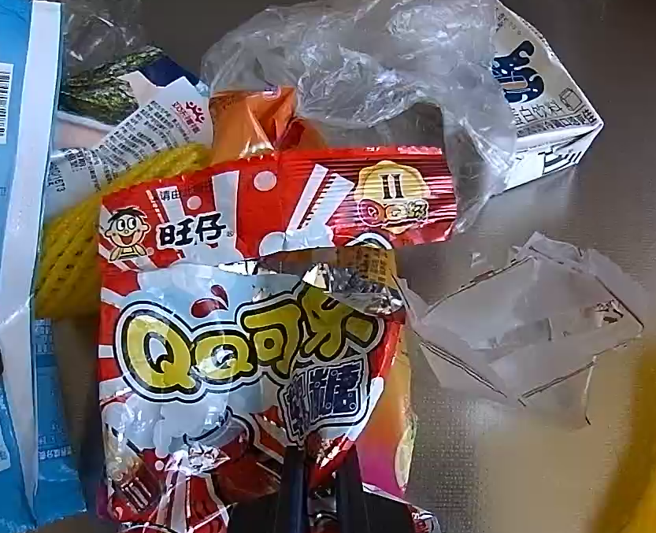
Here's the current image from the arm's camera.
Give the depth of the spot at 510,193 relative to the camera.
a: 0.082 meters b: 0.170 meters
b
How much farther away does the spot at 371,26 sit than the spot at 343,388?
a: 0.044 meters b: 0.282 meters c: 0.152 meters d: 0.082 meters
a
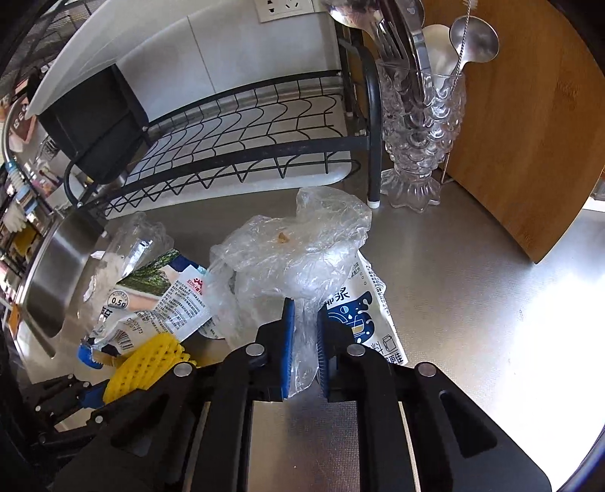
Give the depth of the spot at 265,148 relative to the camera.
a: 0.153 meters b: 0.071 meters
a
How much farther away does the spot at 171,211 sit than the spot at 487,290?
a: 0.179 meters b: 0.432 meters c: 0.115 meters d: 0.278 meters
c
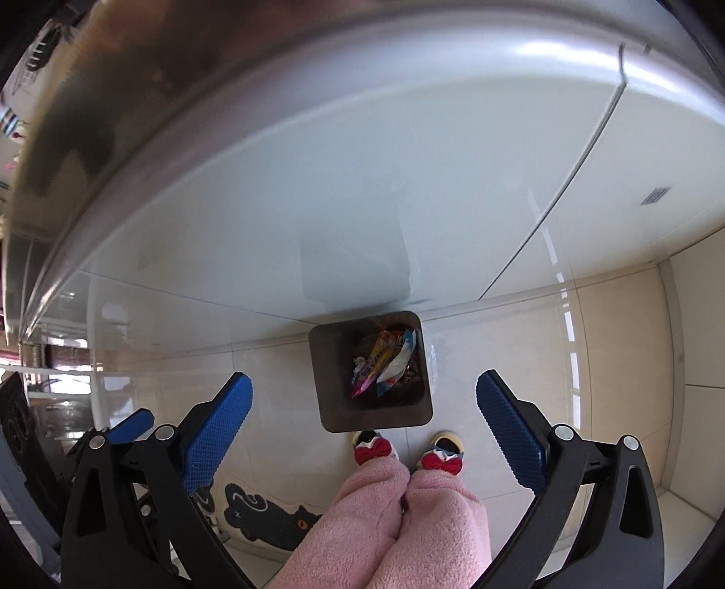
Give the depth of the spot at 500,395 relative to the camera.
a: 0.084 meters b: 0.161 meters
a
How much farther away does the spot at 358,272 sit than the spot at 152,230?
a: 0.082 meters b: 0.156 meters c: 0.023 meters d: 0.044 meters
b
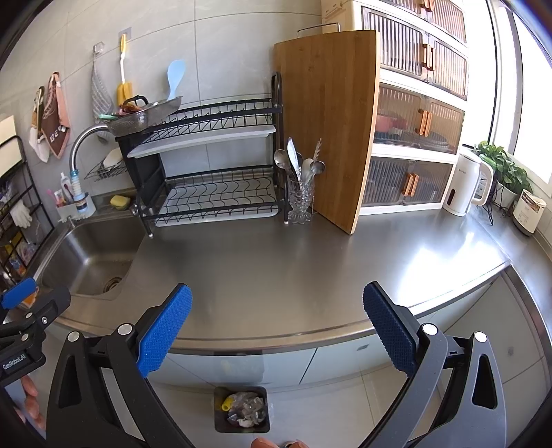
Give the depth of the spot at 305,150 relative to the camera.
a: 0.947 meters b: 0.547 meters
b
